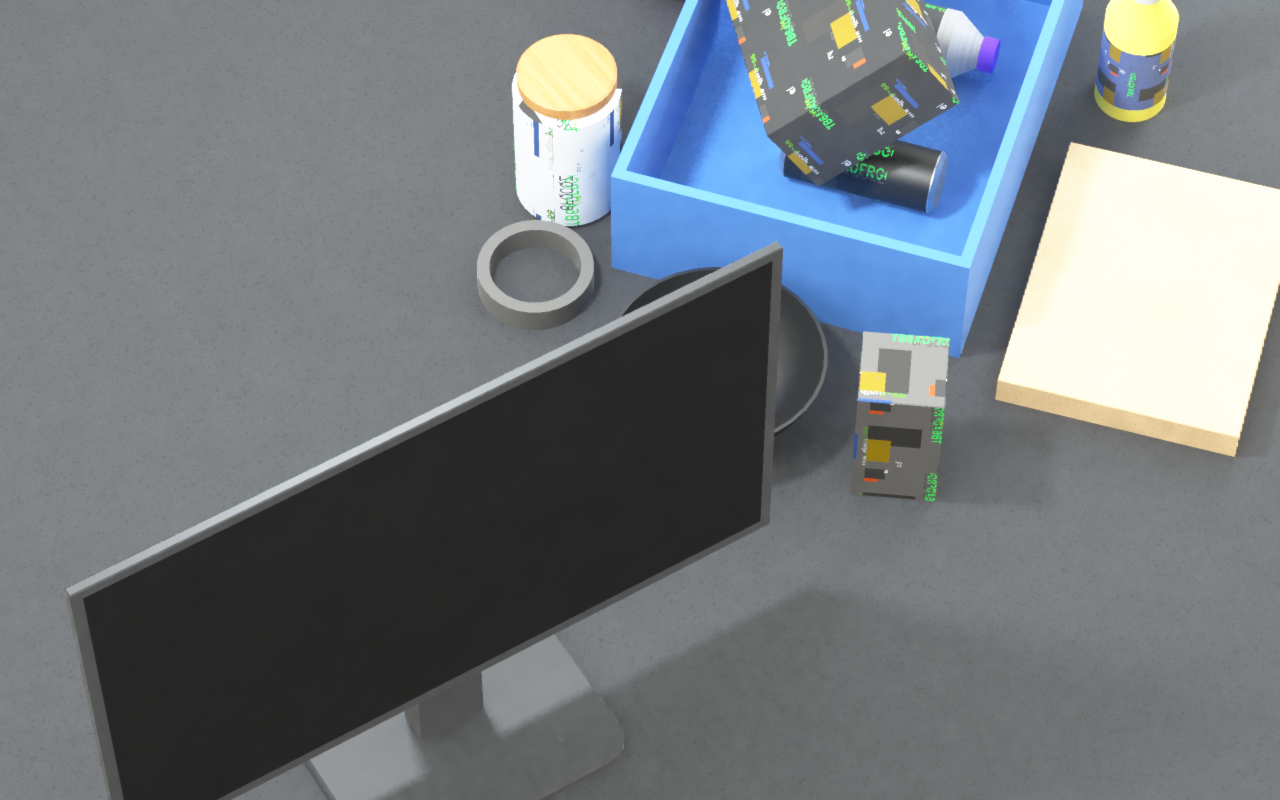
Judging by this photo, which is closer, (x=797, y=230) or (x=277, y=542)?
(x=277, y=542)

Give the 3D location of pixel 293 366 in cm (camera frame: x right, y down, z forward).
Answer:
(-28.3, -2.7, 328.2)

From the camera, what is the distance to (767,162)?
3.405m

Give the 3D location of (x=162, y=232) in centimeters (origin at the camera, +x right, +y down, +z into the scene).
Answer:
(-39.9, -14.0, 336.3)

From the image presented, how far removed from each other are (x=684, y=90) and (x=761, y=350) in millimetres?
550

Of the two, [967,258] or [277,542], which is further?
[967,258]

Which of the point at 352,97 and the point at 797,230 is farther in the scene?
the point at 352,97

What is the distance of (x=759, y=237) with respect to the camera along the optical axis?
10.650 ft

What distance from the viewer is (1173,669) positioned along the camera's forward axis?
3.114m

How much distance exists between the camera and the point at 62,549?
317.7 centimetres

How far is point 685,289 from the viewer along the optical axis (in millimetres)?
2794

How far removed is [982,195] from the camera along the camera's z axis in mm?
3384

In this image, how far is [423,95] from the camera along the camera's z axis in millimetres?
3451

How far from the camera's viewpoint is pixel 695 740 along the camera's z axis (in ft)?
10.091

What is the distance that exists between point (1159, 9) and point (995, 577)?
0.521 m

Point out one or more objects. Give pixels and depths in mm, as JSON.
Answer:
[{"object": "box", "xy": [900, 415], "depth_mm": 3115}]

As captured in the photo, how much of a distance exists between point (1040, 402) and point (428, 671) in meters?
0.588

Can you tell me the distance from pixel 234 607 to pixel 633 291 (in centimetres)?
66.9
